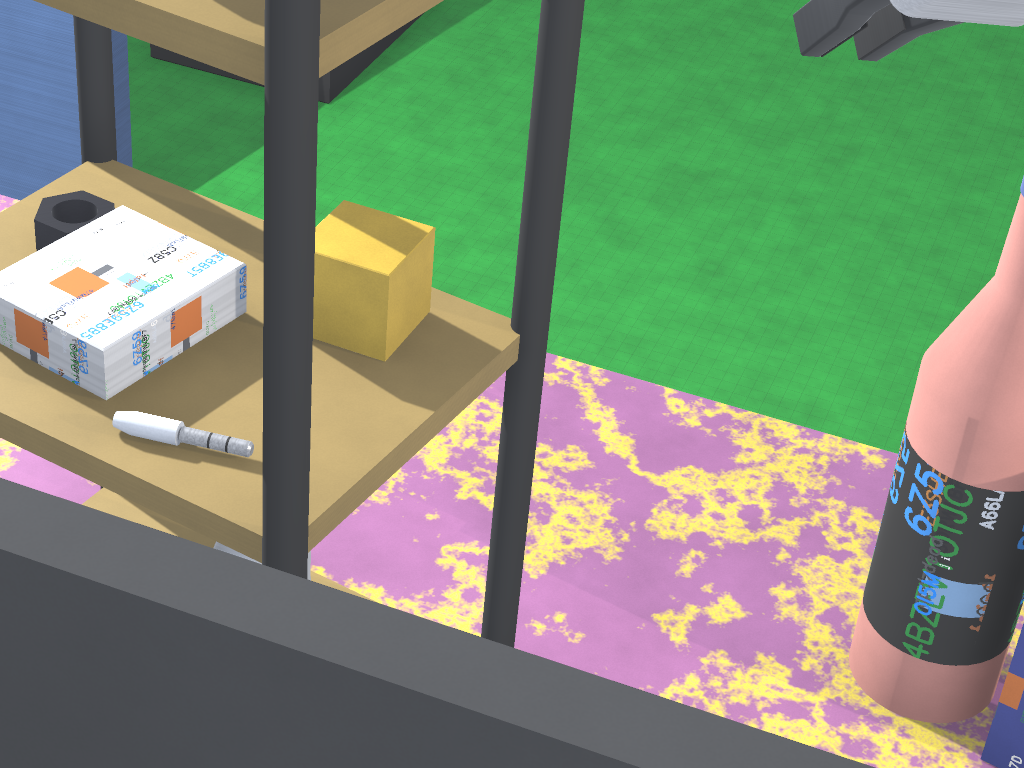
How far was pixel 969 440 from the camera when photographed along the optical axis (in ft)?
2.882

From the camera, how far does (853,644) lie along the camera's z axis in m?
1.000

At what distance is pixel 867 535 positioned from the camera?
1092 mm

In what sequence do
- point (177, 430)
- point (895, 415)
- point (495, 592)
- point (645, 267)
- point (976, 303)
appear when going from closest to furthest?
point (177, 430)
point (976, 303)
point (495, 592)
point (895, 415)
point (645, 267)

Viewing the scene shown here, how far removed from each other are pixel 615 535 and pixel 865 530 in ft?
0.469

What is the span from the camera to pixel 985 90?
3402 mm

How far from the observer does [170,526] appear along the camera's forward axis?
1031 mm

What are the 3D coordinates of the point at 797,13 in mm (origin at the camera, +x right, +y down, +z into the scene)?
(113, -147, 772)

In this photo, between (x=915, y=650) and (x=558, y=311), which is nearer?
(x=915, y=650)

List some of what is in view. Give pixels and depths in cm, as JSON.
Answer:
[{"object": "plug", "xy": [177, 433], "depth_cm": 76.1}]

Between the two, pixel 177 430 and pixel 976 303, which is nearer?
pixel 177 430

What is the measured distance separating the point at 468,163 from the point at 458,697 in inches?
106.20

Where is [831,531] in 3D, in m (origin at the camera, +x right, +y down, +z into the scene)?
(0.179, 0.083, 1.092)

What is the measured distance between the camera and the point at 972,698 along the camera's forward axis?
972 mm

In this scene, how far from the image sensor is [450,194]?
2.971 meters

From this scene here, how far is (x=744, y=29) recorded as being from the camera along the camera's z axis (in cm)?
352.4

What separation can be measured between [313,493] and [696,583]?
1.158 feet

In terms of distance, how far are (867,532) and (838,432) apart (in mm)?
1481
